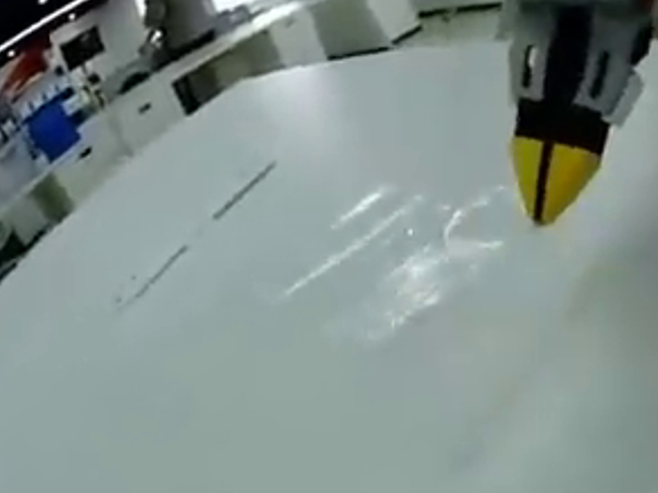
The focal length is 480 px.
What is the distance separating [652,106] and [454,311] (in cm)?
35.5

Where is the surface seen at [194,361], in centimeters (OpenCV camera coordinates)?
(-11.4, 9.1, 38.0)

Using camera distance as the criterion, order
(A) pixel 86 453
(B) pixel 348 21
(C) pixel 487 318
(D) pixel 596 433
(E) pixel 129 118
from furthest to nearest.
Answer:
(B) pixel 348 21 > (E) pixel 129 118 > (A) pixel 86 453 > (C) pixel 487 318 > (D) pixel 596 433

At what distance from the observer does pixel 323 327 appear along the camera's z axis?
34.7 centimetres

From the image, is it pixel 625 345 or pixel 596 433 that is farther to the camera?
pixel 625 345

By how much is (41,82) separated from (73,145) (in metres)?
3.484

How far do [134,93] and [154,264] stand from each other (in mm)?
2360

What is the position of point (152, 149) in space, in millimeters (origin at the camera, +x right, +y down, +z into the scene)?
(-427, -234, 1076)

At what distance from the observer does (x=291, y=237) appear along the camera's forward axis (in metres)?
0.470

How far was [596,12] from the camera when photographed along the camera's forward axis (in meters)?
0.201

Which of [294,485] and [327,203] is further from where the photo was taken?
[327,203]

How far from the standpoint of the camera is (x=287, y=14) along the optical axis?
3.209 meters

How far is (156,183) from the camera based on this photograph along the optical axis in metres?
0.826

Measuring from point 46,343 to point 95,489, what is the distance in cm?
30.2

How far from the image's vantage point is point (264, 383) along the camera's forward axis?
12.87 inches

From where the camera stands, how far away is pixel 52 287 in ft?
2.237

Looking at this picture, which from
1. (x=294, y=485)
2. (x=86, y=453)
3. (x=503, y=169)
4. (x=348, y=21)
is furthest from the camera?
(x=348, y=21)

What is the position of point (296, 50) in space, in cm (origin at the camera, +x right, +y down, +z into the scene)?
(-29.0, -145.3, 335.7)

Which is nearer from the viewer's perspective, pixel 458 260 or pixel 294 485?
pixel 294 485

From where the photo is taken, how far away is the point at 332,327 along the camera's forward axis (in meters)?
0.343

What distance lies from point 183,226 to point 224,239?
0.112 m

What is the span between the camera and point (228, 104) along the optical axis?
109.8 cm

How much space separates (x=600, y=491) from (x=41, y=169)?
2.643 metres
